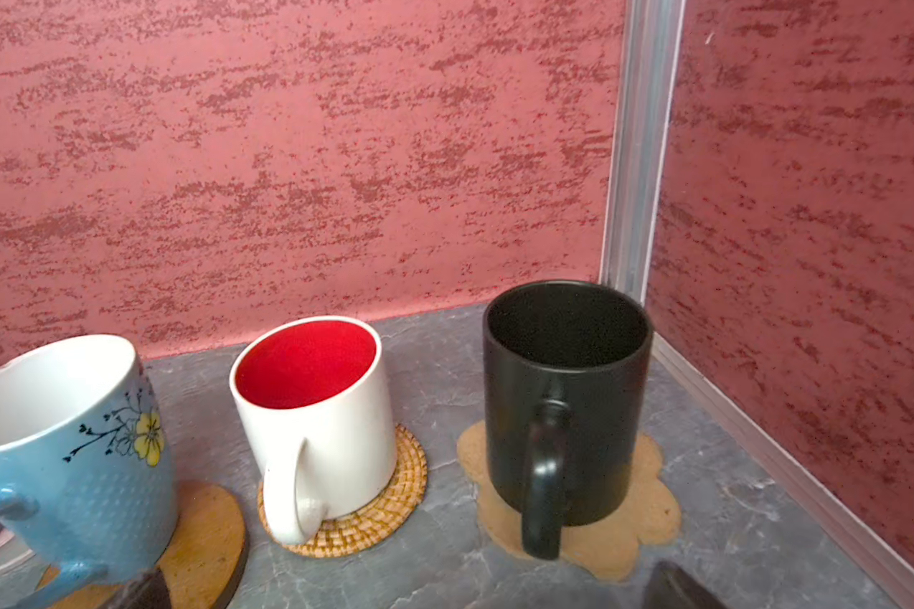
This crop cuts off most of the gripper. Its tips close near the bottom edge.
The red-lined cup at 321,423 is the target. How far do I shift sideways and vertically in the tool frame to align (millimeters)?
Shift 39mm to the left and 59mm down.
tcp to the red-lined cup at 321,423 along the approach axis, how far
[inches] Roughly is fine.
5in more.
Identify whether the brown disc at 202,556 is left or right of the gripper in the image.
I'd say left.
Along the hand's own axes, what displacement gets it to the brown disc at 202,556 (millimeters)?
It's 108mm to the left, 136mm down and 120mm forward.
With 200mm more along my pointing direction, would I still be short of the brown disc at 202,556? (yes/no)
No
